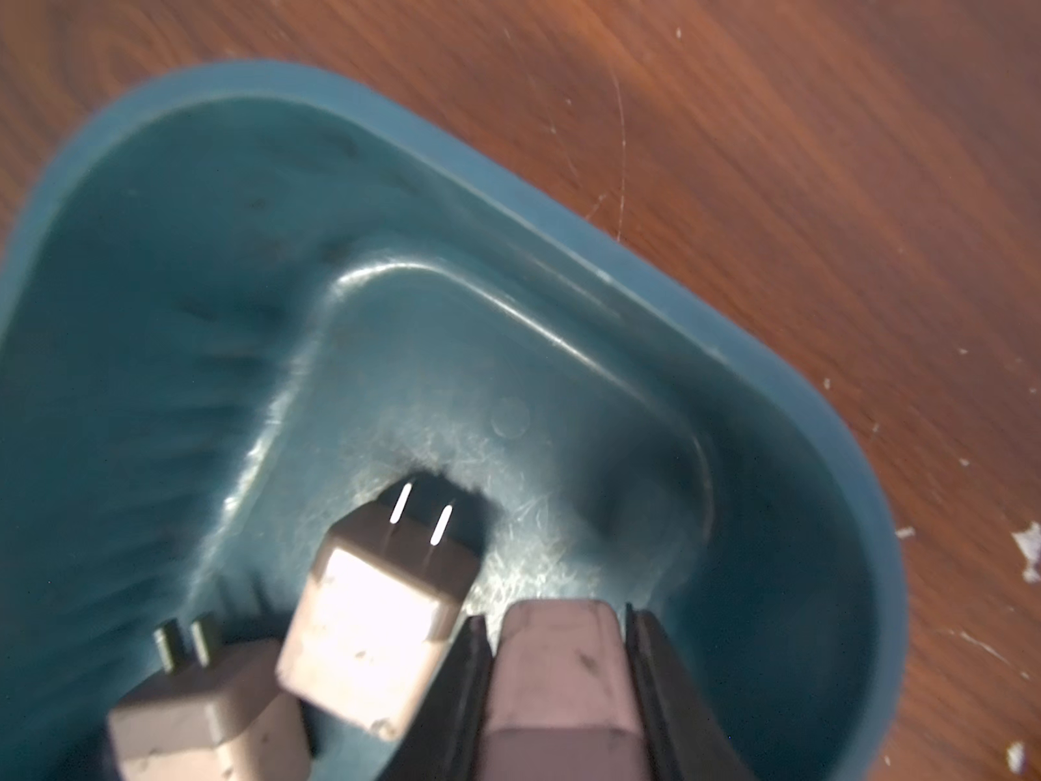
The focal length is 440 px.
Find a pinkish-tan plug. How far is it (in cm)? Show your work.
Position in the image: (559, 683)
Edges: (490, 690), (634, 690)
Apparent size = 634 − 490 = 144 px
Actual size ≈ 2.3 cm
Depth = focal length × actual size ÷ apparent size = 440 × 2.3 ÷ 144 = 7.0 cm
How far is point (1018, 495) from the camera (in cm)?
12.5
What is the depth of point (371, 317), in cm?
13.4
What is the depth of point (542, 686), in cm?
6.9
